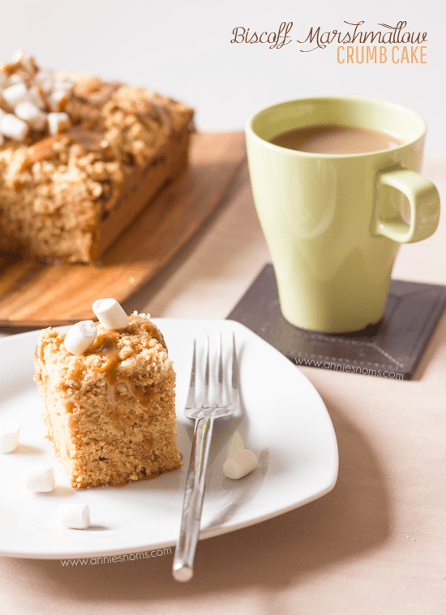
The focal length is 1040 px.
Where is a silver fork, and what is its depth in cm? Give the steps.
Location: (201, 453)
Edges: (179, 579), (220, 333)
Apparent span = √((220 - 179)² + (579 - 333)²) = 249 px
Actual span ≈ 11.4 cm
Distance from the camera = focal length × actual span / apparent span = 1040 × 11.4 / 249 = 47.6 cm
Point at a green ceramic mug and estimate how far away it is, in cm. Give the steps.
Location: (339, 208)
Edges: (334, 332), (342, 96)
Apparent span = √((342 - 334)² + (332 - 96)²) = 236 px
Actual span ≈ 13.7 cm
Distance from the camera = focal length × actual span / apparent span = 1040 × 13.7 / 236 = 60.4 cm
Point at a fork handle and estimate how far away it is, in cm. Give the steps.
Location: (192, 500)
Edges: (182, 581), (205, 417)
Apparent span = √((205 - 182)² + (581 - 417)²) = 166 px
Actual span ≈ 7.3 cm
Distance from the camera = focal length × actual span / apparent span = 1040 × 7.3 / 166 = 45.7 cm
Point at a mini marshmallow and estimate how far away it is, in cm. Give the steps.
Location: (110, 313)
Edges: (95, 301), (127, 326)
Apparent span = √((127 - 95)² + (326 - 301)²) = 41 px
Actual span ≈ 2.0 cm
Distance from the camera = focal length × actual span / apparent span = 1040 × 2.0 / 41 = 50.7 cm
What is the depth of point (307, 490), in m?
0.47
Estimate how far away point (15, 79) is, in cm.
78.7
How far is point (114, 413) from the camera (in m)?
0.50
